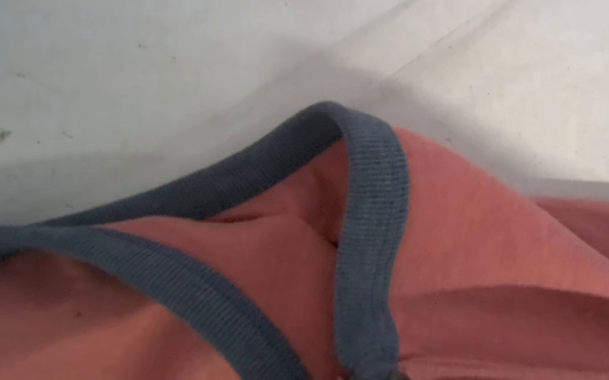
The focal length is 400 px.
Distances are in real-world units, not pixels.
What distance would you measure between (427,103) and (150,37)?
0.311 ft

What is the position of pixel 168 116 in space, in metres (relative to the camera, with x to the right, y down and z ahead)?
(-0.042, -0.023, 0.142)

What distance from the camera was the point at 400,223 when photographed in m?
0.103

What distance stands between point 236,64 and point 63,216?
0.069 meters

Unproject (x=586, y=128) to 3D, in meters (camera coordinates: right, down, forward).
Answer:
(0.112, -0.023, 0.142)

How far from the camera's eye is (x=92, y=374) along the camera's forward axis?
0.441 ft

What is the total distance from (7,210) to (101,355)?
0.168 feet

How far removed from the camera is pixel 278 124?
0.466 ft

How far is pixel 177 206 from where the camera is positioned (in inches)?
5.30

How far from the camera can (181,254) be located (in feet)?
0.370

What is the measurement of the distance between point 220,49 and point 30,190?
2.79 inches

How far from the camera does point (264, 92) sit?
14.1 centimetres

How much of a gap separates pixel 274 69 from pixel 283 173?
0.117ft

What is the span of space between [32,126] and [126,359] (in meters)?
0.073

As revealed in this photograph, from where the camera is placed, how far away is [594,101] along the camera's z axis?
14.1cm

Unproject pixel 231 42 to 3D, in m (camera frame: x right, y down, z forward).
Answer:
(-0.023, -0.047, 0.141)

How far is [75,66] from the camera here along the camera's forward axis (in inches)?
5.56

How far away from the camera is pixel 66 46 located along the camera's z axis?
141 mm
